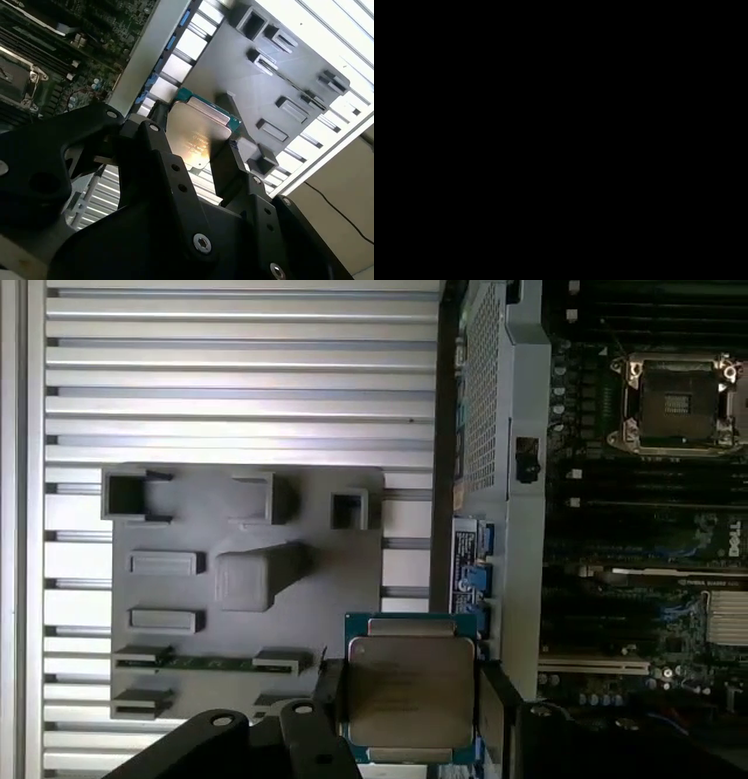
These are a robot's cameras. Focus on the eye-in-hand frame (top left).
<question>Does point [183, 226] fall at a range of less than 10 cm from the camera?</question>
<answer>Yes</answer>
<question>From this vantage point, how far off is point [127, 78] in centimeters? A rough figure will do. Leave out the unit.</question>
<answer>18</answer>
<question>Is it more than 25 cm from the camera to the grey tray at [233, 75]?</question>
<answer>Yes</answer>
<question>What distance separates point [159, 135] from the camera in centimeters? A rough figure will do. Leave out the unit.</question>
<answer>10</answer>
<question>So how far away from us is point [343, 31] in this picture in centimeters? A rough figure will do. Leave out the unit.</question>
<answer>32</answer>
<question>Estimate the distance that separates the grey tray at [233, 75] and point [159, 135]. Use centimeters. A rough figure will do. Leave out the unit.</question>
<answer>27</answer>
